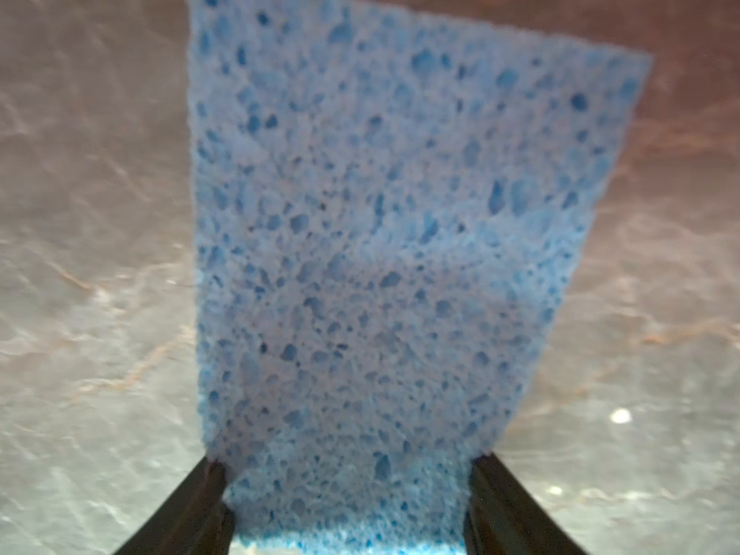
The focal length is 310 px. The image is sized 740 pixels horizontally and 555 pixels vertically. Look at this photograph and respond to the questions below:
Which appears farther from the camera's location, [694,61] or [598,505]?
[598,505]

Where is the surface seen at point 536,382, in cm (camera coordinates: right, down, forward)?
(4.7, 2.8, 9.4)

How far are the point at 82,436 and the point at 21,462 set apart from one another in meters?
0.03

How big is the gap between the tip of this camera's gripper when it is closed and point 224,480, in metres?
0.03

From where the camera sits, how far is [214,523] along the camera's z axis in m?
0.08

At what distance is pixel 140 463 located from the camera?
9.9 centimetres

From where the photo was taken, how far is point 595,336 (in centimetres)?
9.0

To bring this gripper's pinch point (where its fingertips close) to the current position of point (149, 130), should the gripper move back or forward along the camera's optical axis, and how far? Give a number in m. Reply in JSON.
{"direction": "back", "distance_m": 0.027}

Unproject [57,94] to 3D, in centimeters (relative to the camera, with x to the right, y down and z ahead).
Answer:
(-7.1, -3.9, 6.4)

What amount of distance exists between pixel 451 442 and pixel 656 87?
3.33 inches

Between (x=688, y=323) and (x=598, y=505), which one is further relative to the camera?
(x=598, y=505)

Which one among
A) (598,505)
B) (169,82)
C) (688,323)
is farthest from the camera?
(598,505)

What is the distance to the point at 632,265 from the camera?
0.08 metres

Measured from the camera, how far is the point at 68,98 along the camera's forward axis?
0.06 m

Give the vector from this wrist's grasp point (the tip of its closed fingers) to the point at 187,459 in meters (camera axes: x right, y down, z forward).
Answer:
(-0.051, 0.008, 0.004)

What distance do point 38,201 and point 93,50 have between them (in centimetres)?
3.8

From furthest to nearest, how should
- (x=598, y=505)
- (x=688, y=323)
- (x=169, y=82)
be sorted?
(x=598, y=505) > (x=688, y=323) > (x=169, y=82)

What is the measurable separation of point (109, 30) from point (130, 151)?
23 millimetres

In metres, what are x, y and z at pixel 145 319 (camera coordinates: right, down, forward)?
(-0.063, 0.011, 0.083)

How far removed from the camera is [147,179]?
71mm

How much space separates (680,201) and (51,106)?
0.483 feet

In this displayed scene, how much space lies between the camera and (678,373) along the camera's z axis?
0.311ft

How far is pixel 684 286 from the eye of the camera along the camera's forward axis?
3.39 inches

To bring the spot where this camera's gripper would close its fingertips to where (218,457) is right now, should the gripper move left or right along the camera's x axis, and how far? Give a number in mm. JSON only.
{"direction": "left", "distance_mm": 26}

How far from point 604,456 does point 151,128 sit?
0.15 metres

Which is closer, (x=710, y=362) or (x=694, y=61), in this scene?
(x=694, y=61)

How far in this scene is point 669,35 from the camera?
6.8 cm
